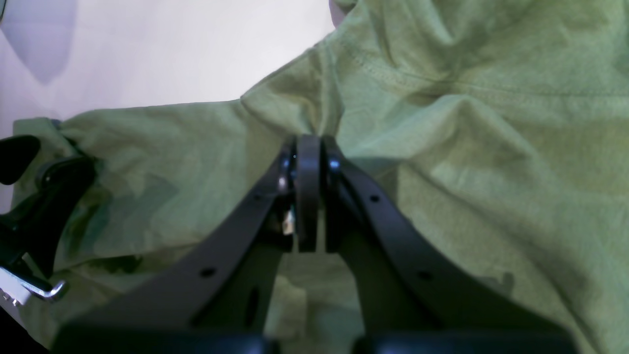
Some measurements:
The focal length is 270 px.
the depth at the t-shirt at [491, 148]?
The distance from the camera to the t-shirt at [491, 148] is 0.135 m.
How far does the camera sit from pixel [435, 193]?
The estimated depth of pixel [435, 193] from the camera is 0.142 m.
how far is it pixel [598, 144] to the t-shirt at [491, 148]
The distance separating pixel [598, 144] and the t-shirt at [491, 148] is roughly 0.054 m.
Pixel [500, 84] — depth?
The distance between the lens and pixel [500, 84] is 0.147 m.
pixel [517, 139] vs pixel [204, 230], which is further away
Depth comparison of pixel [517, 139] and pixel [204, 230]: the farther is pixel [204, 230].
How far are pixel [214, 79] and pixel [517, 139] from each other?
Pixel [517, 139] lies at a distance from pixel [214, 79] of about 0.192 m.
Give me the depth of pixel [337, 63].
Along the camera's viewing axis, pixel [337, 63] is 0.165 m out.
